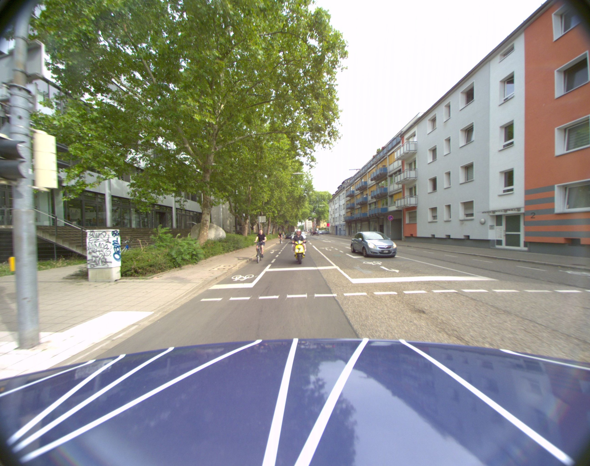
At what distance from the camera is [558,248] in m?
10.0

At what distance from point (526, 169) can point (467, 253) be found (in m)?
5.34

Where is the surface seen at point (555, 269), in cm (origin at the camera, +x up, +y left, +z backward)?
(-133, -1019, -814)

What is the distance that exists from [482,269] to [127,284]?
13003 millimetres

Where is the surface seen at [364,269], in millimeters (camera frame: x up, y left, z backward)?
(-1458, -2880, -8753)

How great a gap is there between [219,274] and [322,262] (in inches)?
212

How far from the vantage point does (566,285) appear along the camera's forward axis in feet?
19.6

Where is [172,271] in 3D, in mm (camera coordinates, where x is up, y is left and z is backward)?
(-1425, 4906, -8235)

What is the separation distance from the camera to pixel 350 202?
48.3 metres

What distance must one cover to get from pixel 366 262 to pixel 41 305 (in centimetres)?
1138

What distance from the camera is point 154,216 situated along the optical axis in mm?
26094

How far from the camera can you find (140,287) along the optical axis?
6.30 m

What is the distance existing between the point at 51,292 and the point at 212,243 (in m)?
6.79

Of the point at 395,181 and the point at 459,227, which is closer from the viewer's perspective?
the point at 459,227

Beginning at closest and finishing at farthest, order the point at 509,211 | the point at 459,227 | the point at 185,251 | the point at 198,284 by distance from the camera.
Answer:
1. the point at 198,284
2. the point at 185,251
3. the point at 509,211
4. the point at 459,227

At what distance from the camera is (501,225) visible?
13230 mm

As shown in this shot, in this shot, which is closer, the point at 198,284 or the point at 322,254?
the point at 198,284

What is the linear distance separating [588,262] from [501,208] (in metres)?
4.81

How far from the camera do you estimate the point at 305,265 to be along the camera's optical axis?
1036cm

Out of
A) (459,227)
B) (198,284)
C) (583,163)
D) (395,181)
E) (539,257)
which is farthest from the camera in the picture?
(395,181)

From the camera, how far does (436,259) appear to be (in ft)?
37.7

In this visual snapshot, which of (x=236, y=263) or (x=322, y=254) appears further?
(x=322, y=254)

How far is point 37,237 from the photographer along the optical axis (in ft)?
34.7
